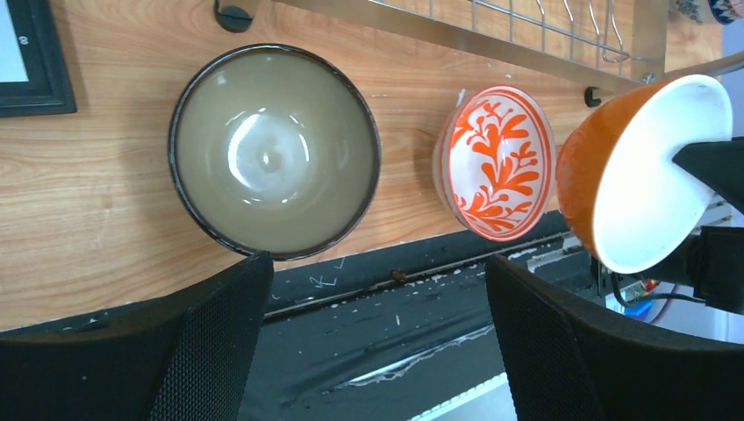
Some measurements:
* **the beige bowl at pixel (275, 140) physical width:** 11 centimeters
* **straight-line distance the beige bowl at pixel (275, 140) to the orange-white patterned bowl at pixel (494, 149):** 19 centimeters
